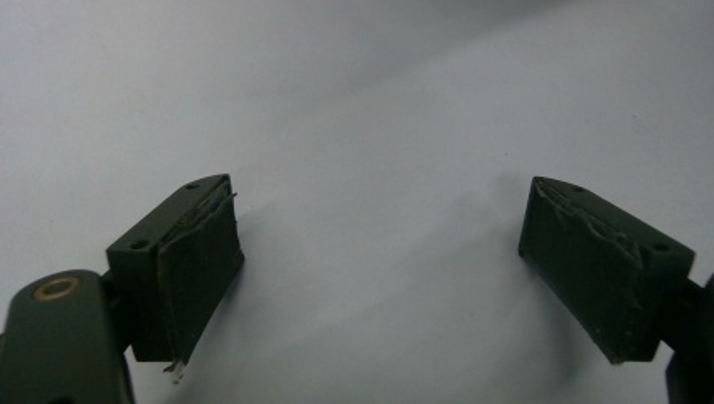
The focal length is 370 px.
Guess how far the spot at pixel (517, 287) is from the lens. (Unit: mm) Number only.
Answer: 99
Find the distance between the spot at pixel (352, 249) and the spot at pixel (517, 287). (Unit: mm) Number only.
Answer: 46
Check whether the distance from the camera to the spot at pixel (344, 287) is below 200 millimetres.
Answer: yes
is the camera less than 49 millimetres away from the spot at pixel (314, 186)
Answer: no
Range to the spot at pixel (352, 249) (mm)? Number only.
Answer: 103
